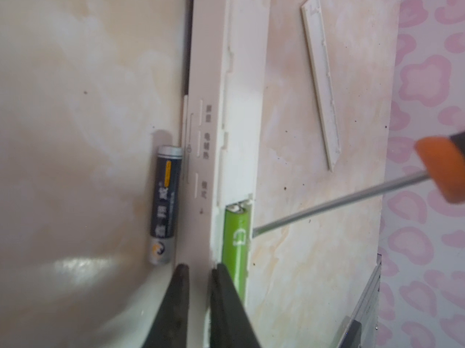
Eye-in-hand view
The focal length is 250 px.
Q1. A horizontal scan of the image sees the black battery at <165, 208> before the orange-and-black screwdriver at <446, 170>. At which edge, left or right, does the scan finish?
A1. right

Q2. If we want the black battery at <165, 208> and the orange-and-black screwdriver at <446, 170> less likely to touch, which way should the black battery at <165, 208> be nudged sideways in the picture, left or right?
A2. left

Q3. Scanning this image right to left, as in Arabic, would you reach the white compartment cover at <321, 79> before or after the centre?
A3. before

